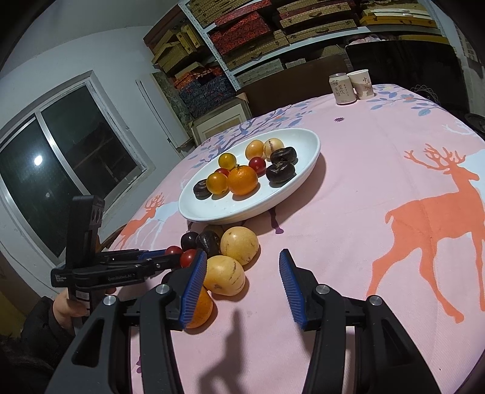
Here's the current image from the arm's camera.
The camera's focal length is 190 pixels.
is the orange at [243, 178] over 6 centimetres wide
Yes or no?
No

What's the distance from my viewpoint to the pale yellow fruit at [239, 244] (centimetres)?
17.8 centimetres

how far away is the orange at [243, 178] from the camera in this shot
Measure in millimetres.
260 millimetres

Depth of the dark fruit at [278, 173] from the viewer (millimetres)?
243 millimetres

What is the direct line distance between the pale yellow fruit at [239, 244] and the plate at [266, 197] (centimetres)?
5.6 centimetres

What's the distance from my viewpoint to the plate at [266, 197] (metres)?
0.195 metres

